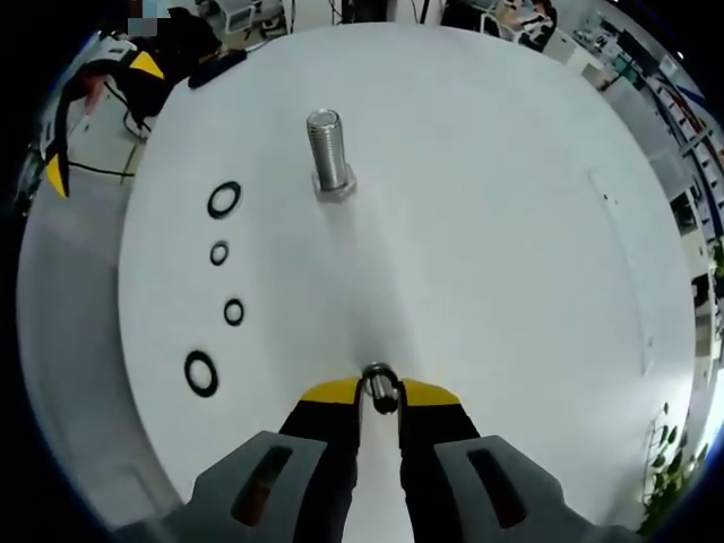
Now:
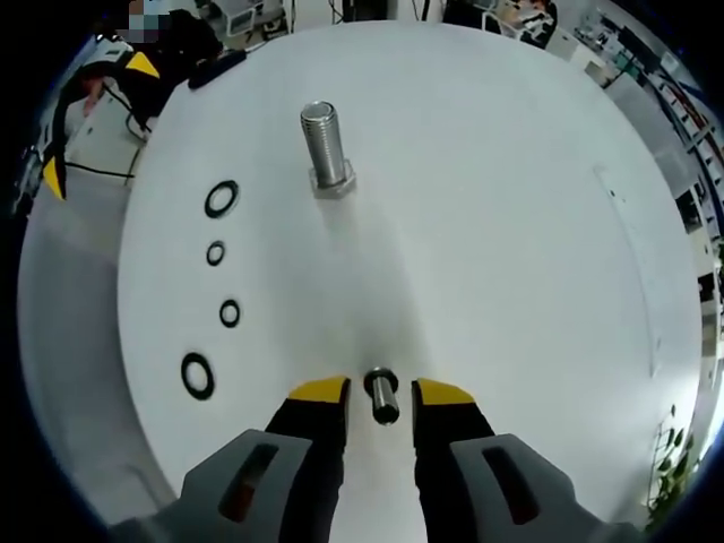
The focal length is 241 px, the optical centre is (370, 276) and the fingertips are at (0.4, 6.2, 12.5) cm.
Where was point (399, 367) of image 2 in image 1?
[396, 365]
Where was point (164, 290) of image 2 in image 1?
[166, 289]
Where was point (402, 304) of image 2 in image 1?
[396, 305]
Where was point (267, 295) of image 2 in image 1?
[270, 296]
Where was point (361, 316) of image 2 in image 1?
[358, 317]
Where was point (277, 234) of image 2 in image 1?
[280, 236]
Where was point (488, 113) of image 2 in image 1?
[483, 118]
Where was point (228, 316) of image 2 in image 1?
[232, 315]
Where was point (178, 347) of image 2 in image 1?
[181, 346]
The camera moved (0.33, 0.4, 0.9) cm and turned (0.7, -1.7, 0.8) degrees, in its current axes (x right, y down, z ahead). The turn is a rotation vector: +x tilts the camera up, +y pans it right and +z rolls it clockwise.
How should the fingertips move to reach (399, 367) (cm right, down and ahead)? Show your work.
Same point in image 1: (396, 365)
Lens distortion: small
Corrected for the turn = (396, 365) rotated by (-0.7, 1.7, -0.8) degrees = (405, 368)
Shift in x = 405 − 399 = 6 px, too small to triangulate
Estimated depth ≈ 13.3 cm
Right of the camera ≈ 1.7 cm
Down from the camera ≈ 5.3 cm
Offset = (right, down, depth) − fingertips = (1.7, 5.3, 13.3) − (0.4, 6.2, 12.5) = (1.3, -0.9, 0.8) cm
Is that point where the fingertips would close? maybe
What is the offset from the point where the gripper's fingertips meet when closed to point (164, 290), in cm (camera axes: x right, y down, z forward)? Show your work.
Same point in image 1: (166, 289)
Lens distortion: too large to triangulate
Estimated depth ≈ 14.2 cm
Right of the camera ≈ -16.8 cm
Down from the camera ≈ 1.1 cm
Offset = (right, down, depth) − fingertips = (-16.8, 1.1, 14.2) − (0.4, 6.2, 12.5) = (-17.2, -5.1, 1.7) cm
Is that point where the fingertips would close? no
